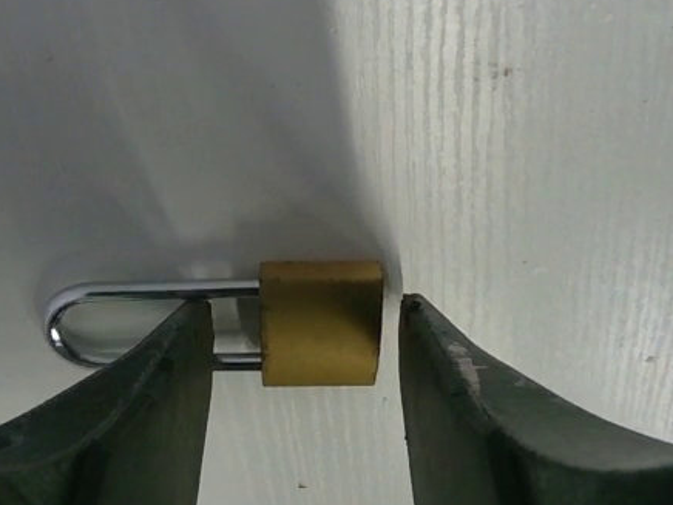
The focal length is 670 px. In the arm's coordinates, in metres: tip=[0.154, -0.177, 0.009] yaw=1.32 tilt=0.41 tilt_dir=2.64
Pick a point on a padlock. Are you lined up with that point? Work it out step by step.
Padlock: pixel (323, 297)
Where the gripper would land: (303, 309)
Error right in the image: about 0.004 m
Error up in the image: about 0.005 m
Image right, in the arm's axes = (cos(yaw), sin(yaw)) = (cos(1.32), sin(1.32)) = (0.248, 0.969)
Image up, in the arm's axes = (-sin(yaw), cos(yaw)) = (-0.969, 0.248)
Move = error right * image right + error up * image up = 0.004 * (0.248, 0.969) + 0.005 * (-0.969, 0.248) = (-0.004, 0.005) m
Goal = tip + move = (0.154, -0.177) + (-0.004, 0.005) = (0.150, -0.172) m
Length of the move = sqrt((-0.004)^2 + 0.005^2) = 0.006 m
Lined up (within 0.02 m)? 0.006 < 0.02, so yes
